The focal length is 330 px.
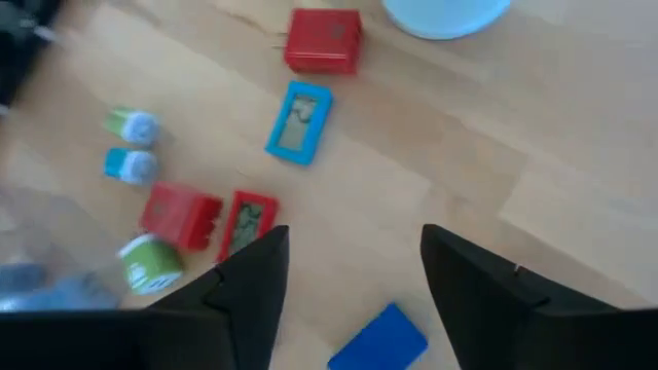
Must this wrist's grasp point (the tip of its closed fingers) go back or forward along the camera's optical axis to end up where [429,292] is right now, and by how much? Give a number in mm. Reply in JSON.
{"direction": "forward", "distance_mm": 120}

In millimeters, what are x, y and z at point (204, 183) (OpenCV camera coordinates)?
(-111, 0, 300)

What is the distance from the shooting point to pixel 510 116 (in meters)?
0.234

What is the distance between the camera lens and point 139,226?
1.028ft

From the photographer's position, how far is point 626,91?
0.215 meters

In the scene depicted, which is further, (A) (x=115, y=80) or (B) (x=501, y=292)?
(A) (x=115, y=80)

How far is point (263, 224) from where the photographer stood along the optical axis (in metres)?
0.264

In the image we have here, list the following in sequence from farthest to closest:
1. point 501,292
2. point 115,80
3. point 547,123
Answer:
point 115,80
point 547,123
point 501,292

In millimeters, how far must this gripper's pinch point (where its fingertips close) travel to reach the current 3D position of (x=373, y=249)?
142

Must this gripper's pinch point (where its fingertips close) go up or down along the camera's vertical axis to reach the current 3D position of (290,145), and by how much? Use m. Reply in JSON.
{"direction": "up", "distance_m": 0.049}

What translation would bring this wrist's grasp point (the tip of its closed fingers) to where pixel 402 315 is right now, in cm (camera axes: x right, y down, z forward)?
(3.9, 6.9, 11.1)

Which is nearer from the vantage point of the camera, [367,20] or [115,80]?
[367,20]

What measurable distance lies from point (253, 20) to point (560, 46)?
25.6 centimetres

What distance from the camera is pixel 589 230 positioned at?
20.8 centimetres

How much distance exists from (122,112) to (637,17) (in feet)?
1.341

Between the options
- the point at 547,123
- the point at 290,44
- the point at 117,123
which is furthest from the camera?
the point at 117,123

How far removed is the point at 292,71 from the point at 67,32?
31.1 centimetres

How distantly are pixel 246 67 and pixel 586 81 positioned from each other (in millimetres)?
268

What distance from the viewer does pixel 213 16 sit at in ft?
1.090

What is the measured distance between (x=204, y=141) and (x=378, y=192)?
6.67 inches

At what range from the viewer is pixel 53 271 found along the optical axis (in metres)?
0.335

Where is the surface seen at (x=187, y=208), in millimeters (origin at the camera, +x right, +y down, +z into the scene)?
(-114, 20, 271)

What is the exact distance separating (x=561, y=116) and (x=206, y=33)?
1.042 ft

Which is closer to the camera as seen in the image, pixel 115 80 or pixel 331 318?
pixel 331 318

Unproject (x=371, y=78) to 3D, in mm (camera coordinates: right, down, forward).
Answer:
(36, -85, 270)

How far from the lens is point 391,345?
0.713ft

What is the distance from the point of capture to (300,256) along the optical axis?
0.261m
